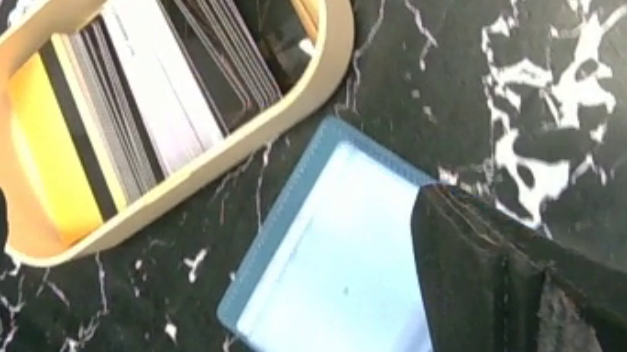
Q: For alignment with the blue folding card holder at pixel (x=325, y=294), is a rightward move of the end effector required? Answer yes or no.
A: yes
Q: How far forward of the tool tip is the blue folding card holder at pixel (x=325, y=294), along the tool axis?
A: Approx. 4.5 centimeters.
